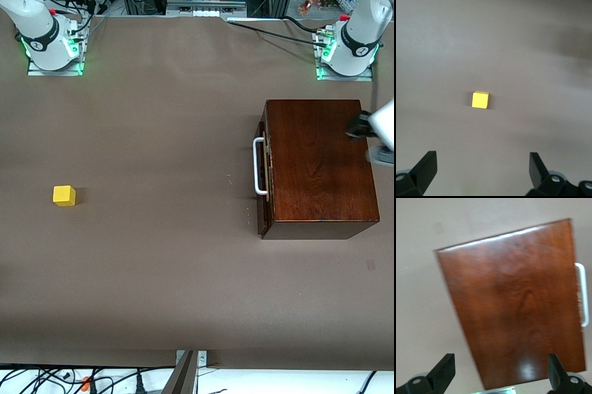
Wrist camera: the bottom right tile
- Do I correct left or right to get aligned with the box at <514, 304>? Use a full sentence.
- To center on the box at <514, 304>, the arm must translate right.
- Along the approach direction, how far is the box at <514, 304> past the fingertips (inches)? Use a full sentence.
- For the fingertips to be even with the box at <514, 304>, the arm must advance 6.4 inches.
